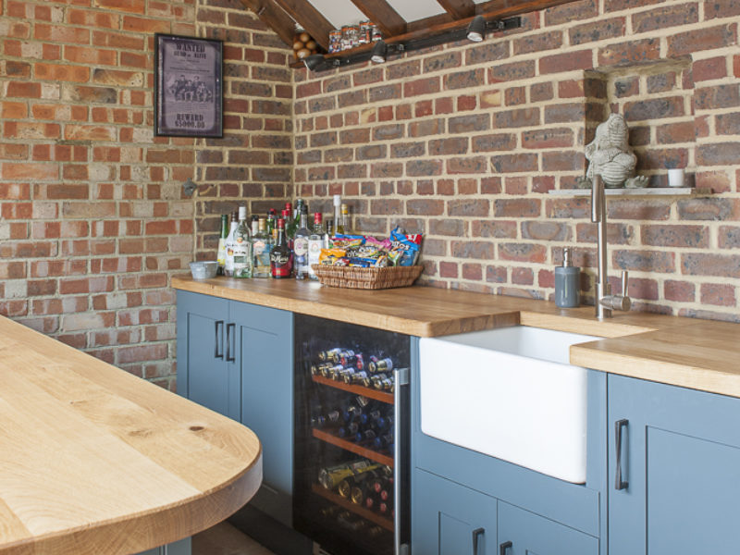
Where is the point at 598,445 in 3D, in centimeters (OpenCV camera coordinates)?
(50, 37, 167)

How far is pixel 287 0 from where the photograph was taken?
11.2 ft

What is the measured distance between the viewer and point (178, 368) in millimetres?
3494

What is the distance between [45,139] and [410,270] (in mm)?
1624

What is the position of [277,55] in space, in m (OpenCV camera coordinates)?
(-0.45, -1.08, 3.75)

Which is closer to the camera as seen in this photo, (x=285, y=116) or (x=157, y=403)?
(x=157, y=403)

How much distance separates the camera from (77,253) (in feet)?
10.9

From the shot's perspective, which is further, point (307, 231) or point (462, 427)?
point (307, 231)

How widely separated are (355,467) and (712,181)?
54.5 inches

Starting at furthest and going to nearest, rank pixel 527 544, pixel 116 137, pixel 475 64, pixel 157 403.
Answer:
pixel 116 137 → pixel 475 64 → pixel 527 544 → pixel 157 403

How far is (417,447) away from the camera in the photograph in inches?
85.5

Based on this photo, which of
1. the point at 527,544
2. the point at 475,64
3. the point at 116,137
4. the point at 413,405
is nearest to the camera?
the point at 527,544

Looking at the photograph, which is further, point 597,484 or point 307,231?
point 307,231

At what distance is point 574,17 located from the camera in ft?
8.17

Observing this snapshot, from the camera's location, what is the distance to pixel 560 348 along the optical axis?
2.29 metres

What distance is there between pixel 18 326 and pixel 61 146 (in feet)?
3.50

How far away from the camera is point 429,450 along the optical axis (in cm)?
213

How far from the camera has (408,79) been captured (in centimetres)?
314

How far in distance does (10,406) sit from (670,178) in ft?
5.89

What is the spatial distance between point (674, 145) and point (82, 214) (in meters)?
2.38

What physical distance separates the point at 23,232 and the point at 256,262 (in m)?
0.97

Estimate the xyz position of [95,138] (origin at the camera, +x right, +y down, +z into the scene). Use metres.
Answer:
(-1.19, -0.60, 3.32)

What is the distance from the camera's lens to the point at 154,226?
3.48 m
